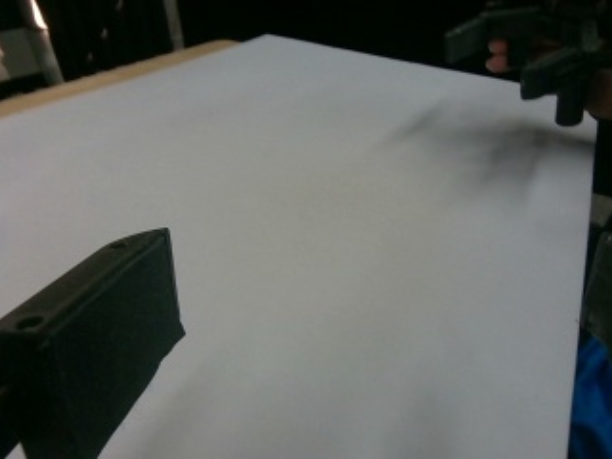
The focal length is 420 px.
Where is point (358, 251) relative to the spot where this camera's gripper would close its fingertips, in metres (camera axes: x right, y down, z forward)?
(0.015, 0.007, 0.152)

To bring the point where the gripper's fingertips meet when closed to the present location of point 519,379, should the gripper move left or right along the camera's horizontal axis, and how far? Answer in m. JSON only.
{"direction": "right", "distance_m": 0.084}

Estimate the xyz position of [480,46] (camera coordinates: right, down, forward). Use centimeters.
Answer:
(15.2, -15.8, 34.7)

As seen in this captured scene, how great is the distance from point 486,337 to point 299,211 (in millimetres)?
149

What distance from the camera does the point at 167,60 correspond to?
0.616 metres

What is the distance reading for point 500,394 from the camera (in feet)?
0.609

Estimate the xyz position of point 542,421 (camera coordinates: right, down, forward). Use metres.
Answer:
(0.106, 0.086, 0.176)

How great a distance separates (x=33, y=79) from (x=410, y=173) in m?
1.671

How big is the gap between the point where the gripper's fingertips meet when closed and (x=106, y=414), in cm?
7.0

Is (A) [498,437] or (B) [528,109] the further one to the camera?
(B) [528,109]

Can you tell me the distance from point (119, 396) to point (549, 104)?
0.545 meters

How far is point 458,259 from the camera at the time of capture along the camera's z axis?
25.8cm

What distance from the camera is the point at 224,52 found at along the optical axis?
59.7 centimetres

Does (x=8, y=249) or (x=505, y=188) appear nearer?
(x=8, y=249)

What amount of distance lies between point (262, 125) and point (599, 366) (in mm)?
332

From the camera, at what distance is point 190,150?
367 millimetres

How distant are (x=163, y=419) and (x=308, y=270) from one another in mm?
110

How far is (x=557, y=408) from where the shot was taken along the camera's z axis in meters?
0.181

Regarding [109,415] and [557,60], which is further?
[557,60]

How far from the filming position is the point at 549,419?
0.579 feet

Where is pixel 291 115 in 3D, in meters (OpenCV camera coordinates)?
(-0.014, -0.117, 0.430)

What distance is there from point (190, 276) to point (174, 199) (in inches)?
3.27

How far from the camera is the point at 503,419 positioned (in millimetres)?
177

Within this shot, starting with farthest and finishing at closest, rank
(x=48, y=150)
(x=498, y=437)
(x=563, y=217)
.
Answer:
(x=48, y=150), (x=563, y=217), (x=498, y=437)

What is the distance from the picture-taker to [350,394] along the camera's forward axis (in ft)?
0.614

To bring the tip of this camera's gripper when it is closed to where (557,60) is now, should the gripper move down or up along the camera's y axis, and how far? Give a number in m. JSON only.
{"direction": "up", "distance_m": 0.123}

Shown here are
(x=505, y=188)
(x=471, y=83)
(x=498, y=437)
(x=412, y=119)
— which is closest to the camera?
(x=498, y=437)
